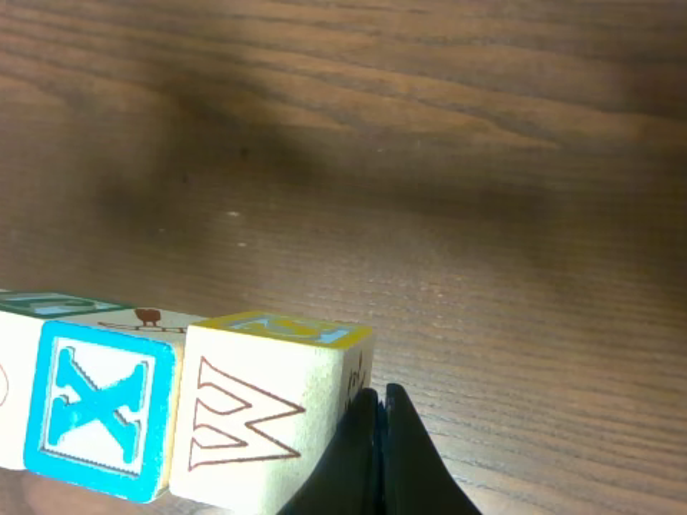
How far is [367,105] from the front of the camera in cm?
24.1

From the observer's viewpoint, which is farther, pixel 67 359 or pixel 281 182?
pixel 281 182

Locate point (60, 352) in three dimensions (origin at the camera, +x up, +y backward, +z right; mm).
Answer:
(-19, -94, -55)

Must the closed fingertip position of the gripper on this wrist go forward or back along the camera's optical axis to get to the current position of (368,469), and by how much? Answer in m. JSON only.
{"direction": "back", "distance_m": 0.029}

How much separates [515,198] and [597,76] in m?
0.071

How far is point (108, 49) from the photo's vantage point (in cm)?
28.8

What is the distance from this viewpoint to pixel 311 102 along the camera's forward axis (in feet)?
0.819

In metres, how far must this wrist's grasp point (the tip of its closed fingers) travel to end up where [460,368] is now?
0.128

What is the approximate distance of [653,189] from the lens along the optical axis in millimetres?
201

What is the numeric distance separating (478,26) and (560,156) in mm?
80

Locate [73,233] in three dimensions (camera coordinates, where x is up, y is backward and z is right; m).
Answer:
(0.014, -0.276, -0.156)

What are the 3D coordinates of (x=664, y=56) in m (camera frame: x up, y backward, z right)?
(0.094, -0.208, 0.151)

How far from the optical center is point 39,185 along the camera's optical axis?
28.7 cm

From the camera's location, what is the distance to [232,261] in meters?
0.248

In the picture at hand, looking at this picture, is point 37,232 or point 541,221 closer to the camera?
point 541,221

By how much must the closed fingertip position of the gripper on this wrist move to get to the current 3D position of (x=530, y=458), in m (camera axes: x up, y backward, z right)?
(-0.054, -0.105, 0.077)

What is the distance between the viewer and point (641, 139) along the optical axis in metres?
0.205

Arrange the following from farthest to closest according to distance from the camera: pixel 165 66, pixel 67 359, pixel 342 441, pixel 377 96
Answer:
pixel 165 66 → pixel 377 96 → pixel 67 359 → pixel 342 441

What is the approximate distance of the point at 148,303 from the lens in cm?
25.7

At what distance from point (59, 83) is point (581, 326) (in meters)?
0.328

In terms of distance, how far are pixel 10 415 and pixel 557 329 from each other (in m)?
0.195

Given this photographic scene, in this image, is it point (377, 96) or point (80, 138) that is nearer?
point (377, 96)

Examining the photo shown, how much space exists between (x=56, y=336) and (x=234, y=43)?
0.221 metres

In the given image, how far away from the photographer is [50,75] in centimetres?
29.7

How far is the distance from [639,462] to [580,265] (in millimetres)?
87

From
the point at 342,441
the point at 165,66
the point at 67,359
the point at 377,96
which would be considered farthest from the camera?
the point at 165,66

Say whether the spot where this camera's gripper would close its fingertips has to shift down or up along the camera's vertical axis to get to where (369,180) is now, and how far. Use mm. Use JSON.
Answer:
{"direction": "up", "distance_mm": 73}
